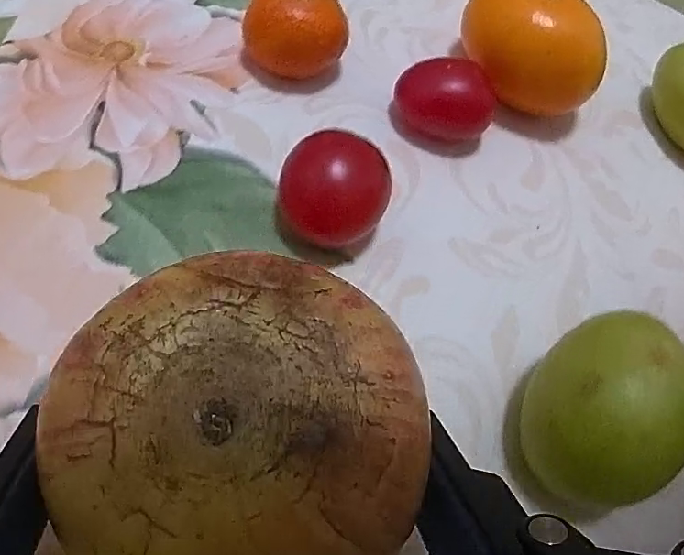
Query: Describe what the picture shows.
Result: A dark gripper holds a large, cracked yellow-brown and reddish round item above a pale floral tablecloth scattered with red, orange and green round fruits or vegetables.
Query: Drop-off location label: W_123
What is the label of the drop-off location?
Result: The drop-off location label is W_123.
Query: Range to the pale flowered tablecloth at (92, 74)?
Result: approximately 172 mm
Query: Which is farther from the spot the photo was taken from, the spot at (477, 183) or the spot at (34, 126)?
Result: the spot at (477, 183)
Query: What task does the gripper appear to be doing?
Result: Gripping a large round fruit
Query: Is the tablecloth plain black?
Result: No, the tablecloth is pale with a floral and leaf pattern.
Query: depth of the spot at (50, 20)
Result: approximately 178 mm
